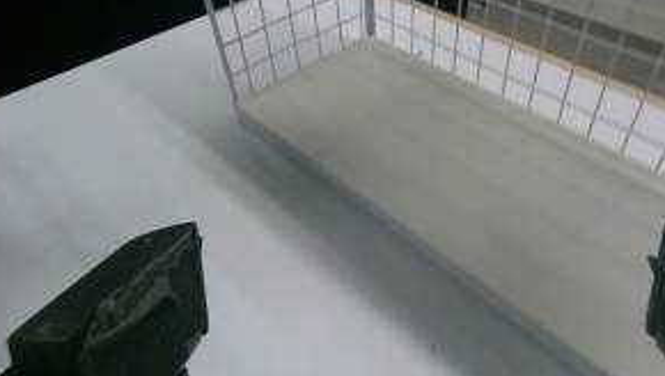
With the surface at x=322, y=315 set to zero depth, the surface at x=244, y=202 sits at 72 millimetres.
With the surface at x=647, y=239 set to zero depth, the surface at x=296, y=143 sits at 99 millimetres.
The real-world distance between the surface at x=296, y=143 and the surface at x=322, y=315 is approximately 139 millimetres.
The estimated depth of the surface at x=448, y=255 from the camera is 285 millimetres.
The surface at x=450, y=347 appears at a camera distance of 261 millimetres.
